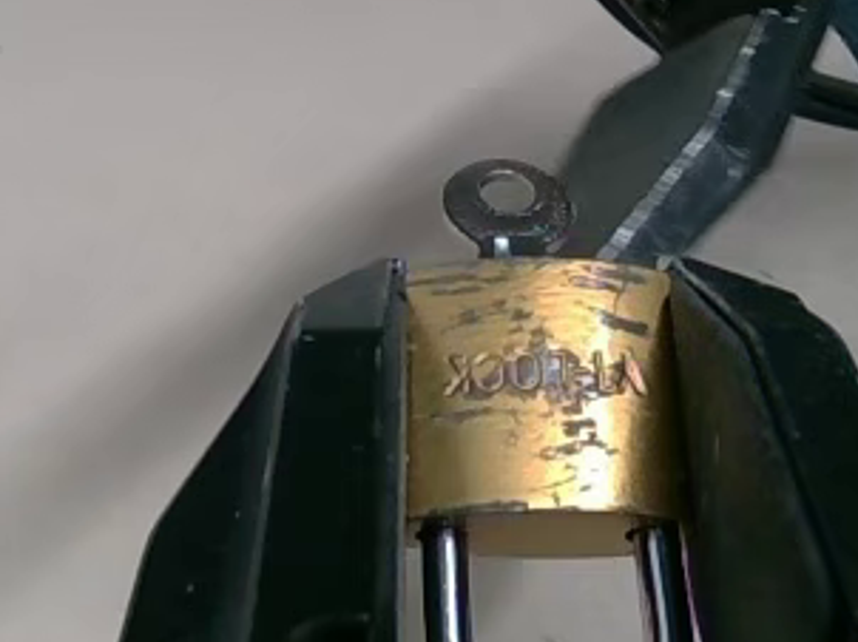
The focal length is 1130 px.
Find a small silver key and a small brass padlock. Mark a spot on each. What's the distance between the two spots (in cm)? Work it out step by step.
Small silver key: pixel (509, 205), depth ≈ 10.9 cm
Small brass padlock: pixel (544, 430), depth ≈ 8.3 cm
Offset across the image ≈ 1.7 cm
Depth offset = 10.9 - 8.3 = 2.6 cm
Straight-line distance = sqrt(offset across the image^2 + depth offset^2) = sqrt(1.7^2 + 2.6^2) = 3.1 cm
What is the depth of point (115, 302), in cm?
28.0
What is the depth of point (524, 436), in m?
0.082
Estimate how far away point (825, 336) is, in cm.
8.1
